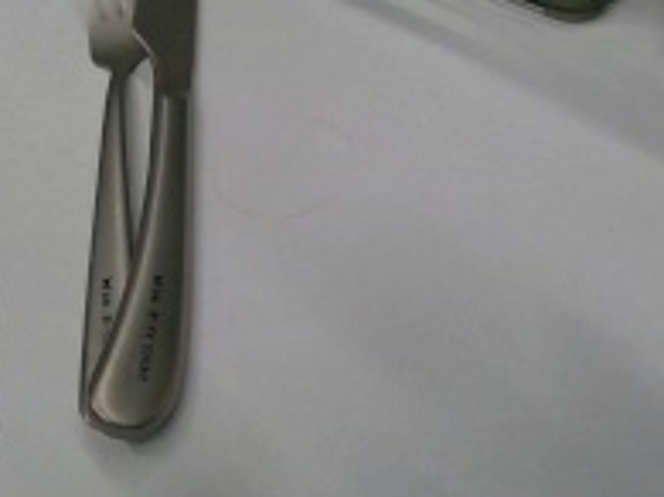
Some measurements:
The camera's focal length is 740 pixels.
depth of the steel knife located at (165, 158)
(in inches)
The steel knife located at (165, 158) sits about 7.9 inches away.
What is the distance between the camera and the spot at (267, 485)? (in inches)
Estimated at 5.7 inches.
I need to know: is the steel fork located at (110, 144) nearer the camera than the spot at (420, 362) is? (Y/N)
N
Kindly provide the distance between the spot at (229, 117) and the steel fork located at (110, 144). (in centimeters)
About 3.5 centimeters apart.
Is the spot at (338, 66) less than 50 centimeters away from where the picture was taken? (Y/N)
Y
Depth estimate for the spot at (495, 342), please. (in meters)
Maybe 0.160 meters.
